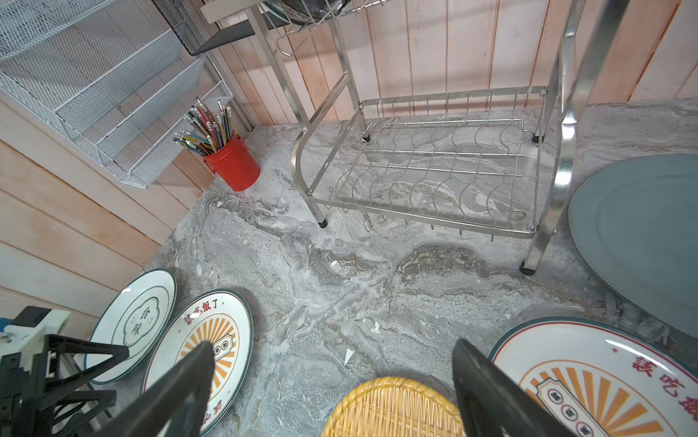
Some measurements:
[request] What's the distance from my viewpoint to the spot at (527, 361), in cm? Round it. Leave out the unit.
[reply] 25
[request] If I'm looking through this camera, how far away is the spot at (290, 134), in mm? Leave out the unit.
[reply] 718
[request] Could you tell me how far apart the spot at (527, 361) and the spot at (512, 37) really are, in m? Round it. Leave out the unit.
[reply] 0.47
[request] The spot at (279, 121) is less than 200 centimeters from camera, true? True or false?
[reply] true
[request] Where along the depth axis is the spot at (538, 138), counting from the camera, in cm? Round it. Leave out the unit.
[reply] 40
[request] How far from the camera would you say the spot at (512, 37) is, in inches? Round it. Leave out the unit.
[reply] 16
